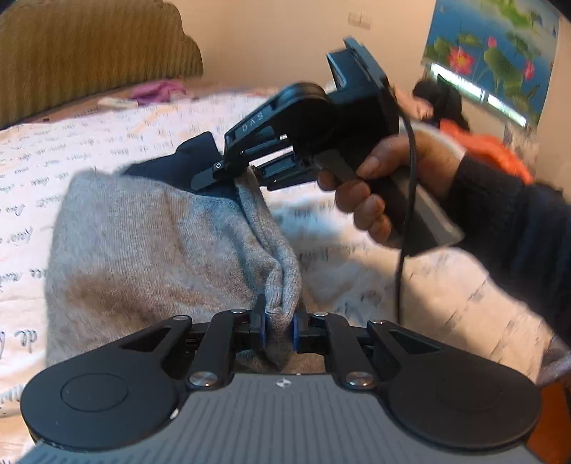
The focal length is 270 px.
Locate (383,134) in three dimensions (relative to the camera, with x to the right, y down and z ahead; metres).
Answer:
(0.075, -0.078, 0.175)

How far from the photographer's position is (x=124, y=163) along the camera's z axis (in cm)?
30.4

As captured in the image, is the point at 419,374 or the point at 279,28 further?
the point at 279,28

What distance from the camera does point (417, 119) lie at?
80.4 cm

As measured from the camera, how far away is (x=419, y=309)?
202 millimetres

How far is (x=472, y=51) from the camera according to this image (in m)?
1.27

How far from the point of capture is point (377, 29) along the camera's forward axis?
1432 mm

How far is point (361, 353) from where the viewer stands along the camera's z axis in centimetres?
7.4

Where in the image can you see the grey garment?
[143, 250]

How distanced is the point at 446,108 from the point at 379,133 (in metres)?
0.95

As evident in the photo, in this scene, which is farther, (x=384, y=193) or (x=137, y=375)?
(x=384, y=193)

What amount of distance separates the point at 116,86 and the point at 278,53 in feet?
4.06

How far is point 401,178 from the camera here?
17.4 cm

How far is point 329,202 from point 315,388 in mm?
266

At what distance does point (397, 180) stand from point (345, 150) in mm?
44

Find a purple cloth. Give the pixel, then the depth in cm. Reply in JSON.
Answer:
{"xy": [157, 91], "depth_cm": 79.8}

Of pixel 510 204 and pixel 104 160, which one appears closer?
pixel 510 204

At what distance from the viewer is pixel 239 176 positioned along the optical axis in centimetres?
18.7

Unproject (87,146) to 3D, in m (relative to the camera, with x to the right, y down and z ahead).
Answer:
(-0.316, -0.155, 0.330)
